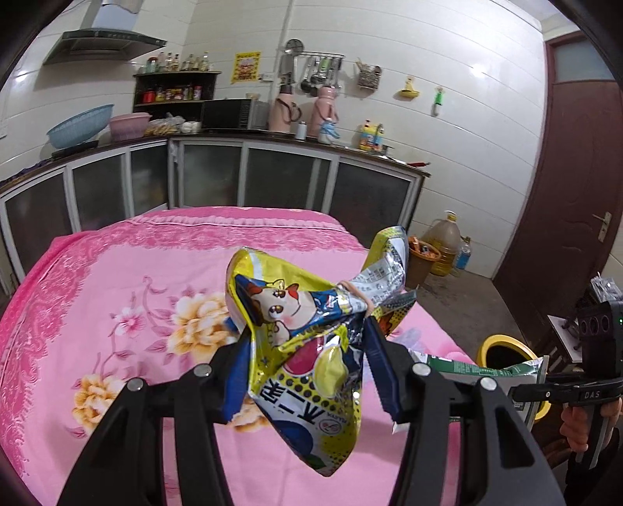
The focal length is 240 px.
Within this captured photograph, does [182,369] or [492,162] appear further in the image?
[492,162]

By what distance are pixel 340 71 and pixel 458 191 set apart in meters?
1.342

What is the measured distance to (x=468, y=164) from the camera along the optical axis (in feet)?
4.912

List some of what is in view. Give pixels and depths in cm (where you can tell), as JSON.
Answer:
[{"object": "crinkled yellow snack bag", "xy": [307, 350], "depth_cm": 9.8}, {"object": "green packet", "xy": [486, 369]}, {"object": "pink flowered tablecloth", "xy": [117, 280], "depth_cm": 34.2}]

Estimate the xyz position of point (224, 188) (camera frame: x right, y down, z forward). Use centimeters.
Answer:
(-60.4, -52.8, 152.6)

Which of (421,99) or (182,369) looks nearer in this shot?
(182,369)

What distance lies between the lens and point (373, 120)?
5.080ft

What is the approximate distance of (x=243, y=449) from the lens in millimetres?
185

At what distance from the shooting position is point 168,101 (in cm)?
149.3

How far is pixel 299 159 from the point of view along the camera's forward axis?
4.289ft

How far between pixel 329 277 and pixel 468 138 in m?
1.823

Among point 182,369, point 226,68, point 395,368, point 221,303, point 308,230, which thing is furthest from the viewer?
point 226,68

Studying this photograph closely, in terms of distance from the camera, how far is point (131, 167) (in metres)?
1.180

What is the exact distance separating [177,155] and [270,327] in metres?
1.879

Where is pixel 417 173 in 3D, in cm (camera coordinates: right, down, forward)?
(59.4, -51.0, 117.5)

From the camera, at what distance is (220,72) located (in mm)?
1530

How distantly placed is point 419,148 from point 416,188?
63.2cm

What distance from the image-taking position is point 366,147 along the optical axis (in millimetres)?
1592
